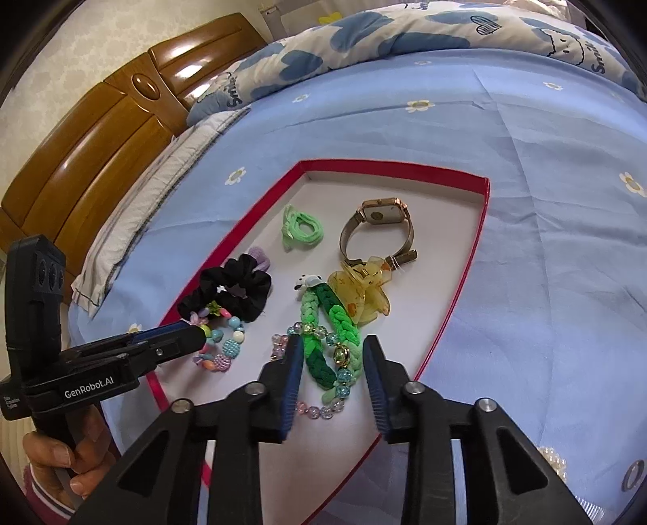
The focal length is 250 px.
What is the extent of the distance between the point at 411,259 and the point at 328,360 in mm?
88

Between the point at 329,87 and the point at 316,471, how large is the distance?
0.677 meters

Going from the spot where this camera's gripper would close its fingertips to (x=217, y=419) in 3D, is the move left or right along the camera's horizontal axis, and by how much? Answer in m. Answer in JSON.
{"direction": "left", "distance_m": 0.038}

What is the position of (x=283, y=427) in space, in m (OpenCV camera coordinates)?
(-0.014, 0.046, 0.066)

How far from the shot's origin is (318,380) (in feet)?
0.455

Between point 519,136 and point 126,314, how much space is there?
586mm

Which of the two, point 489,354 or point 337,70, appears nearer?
point 489,354

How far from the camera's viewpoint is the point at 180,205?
428 mm

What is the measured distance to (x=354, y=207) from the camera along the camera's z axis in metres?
0.224

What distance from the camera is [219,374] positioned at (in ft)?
0.581

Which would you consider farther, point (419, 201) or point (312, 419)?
point (419, 201)

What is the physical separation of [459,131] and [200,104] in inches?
36.22

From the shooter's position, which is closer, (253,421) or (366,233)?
(253,421)

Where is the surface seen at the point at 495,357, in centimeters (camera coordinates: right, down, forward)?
(9.6, 4.6, 11.4)

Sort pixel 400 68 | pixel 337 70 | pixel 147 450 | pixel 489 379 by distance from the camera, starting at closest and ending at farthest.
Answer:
pixel 147 450, pixel 489 379, pixel 400 68, pixel 337 70

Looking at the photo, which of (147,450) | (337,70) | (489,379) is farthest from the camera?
(337,70)

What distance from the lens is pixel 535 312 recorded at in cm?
11.5

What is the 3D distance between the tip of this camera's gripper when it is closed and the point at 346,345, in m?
0.012

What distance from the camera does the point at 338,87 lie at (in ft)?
1.492

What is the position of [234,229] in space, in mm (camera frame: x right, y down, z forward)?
(-95, -49, 236)

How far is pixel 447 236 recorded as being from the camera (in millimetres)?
169

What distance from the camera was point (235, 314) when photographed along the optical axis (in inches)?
7.49

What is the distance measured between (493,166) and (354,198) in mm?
145

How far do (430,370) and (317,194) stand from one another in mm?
206

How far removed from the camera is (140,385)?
7.75 inches

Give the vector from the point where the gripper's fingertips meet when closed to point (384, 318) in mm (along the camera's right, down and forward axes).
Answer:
(35, -10, 26)

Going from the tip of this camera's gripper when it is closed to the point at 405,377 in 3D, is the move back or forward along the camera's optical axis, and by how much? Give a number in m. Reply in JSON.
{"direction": "back", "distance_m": 0.042}
